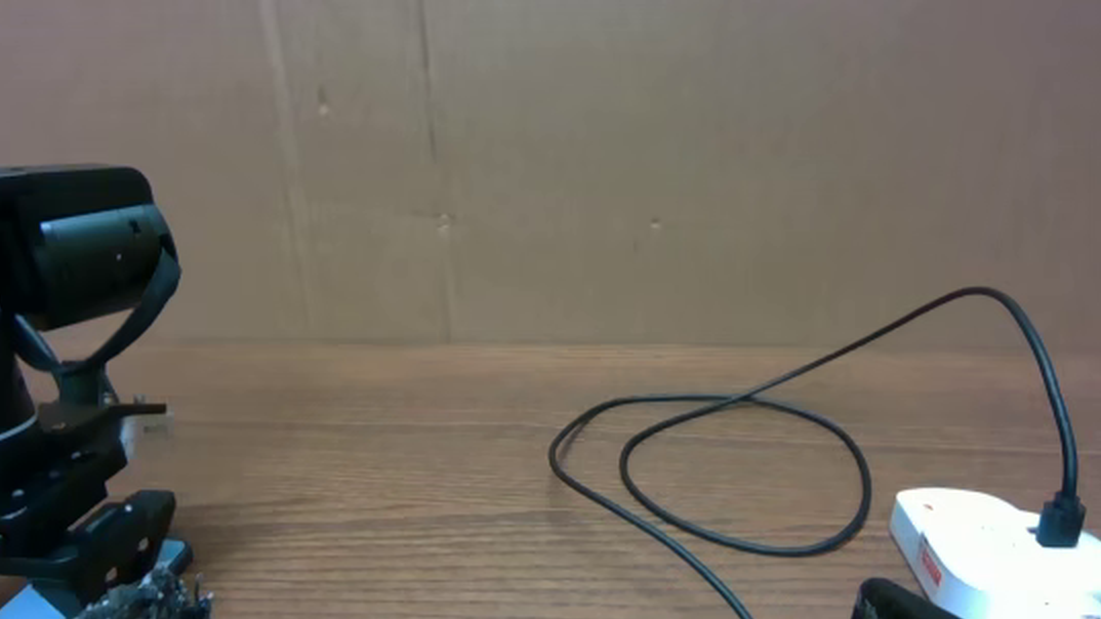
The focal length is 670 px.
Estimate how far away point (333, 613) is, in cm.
34.1
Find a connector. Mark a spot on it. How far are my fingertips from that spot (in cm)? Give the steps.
Where the fingertips would meet: pixel (528, 610), depth ≈ 9.5 cm
Connector: pixel (1061, 513), depth ≈ 29.6 cm
Forward = object depth − fingertip depth = 29.6 − 9.5 = 20.1 cm
Right of the fingertips ≈ 23.9 cm
Down from the fingertips ≈ 3.1 cm
Distance = √(forward² + right² + down²) = √(20.1² + 23.9² + 3.1²) = 31.4 cm
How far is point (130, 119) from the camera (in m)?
0.602
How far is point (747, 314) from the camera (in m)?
0.596
